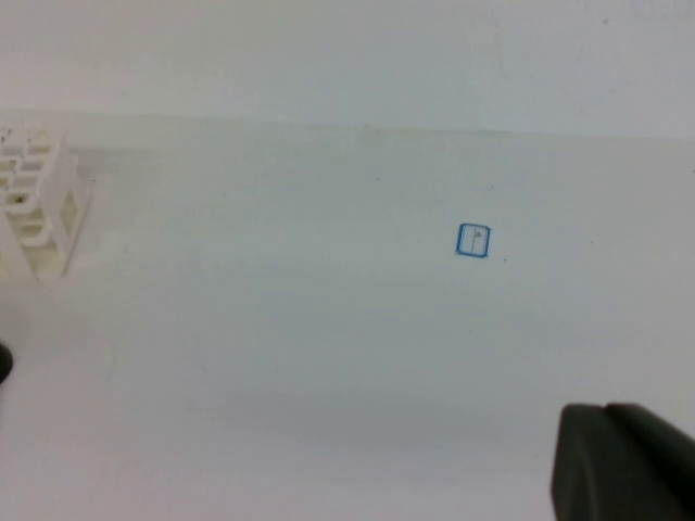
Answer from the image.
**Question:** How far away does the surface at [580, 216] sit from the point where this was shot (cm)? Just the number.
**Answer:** 56.7

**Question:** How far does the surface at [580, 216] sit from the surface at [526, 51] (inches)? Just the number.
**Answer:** 6.2

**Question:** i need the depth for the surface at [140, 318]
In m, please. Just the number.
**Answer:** 0.472

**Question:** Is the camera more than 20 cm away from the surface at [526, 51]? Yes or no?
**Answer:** Yes.

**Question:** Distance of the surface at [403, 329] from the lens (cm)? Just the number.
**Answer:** 47.3

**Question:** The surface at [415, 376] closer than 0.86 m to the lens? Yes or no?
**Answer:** Yes.

